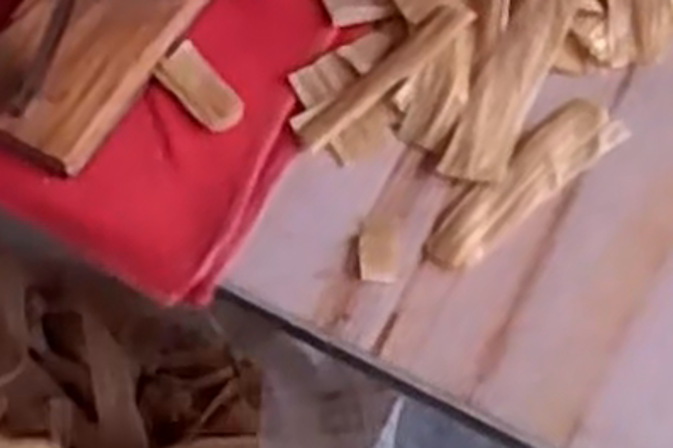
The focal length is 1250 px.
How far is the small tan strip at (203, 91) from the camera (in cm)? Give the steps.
Opposite edges: (168, 52), (236, 125)
Real size ≈ 4.0 cm
Size in the image = √((236 − 168)² + (125 − 52)²) = 100 px
Distance = focal length × real size ÷ size in the image = 1250 × 4.0 ÷ 100 = 50.0 cm
